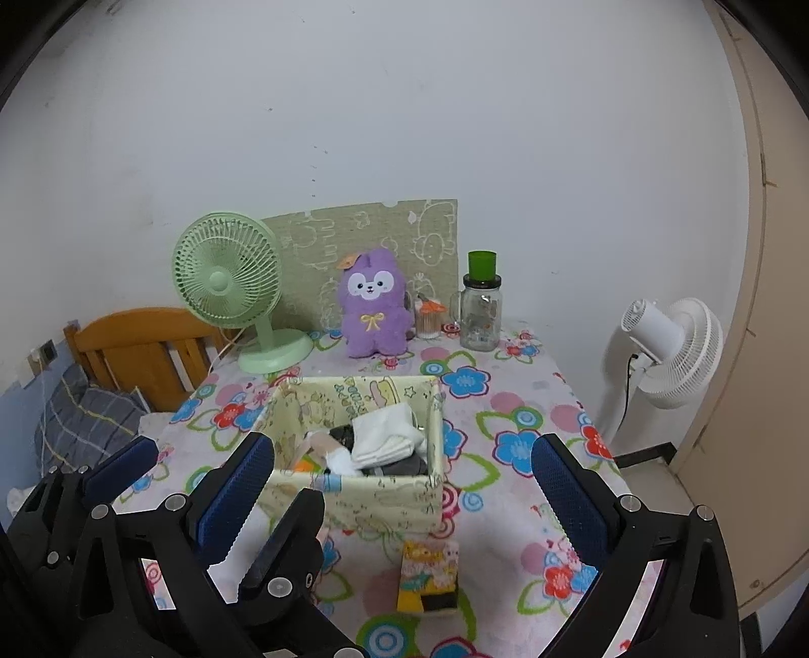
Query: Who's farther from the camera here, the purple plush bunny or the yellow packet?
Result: The purple plush bunny
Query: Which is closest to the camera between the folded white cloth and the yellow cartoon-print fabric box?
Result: The yellow cartoon-print fabric box
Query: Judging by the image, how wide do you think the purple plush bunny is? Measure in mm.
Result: About 128 mm
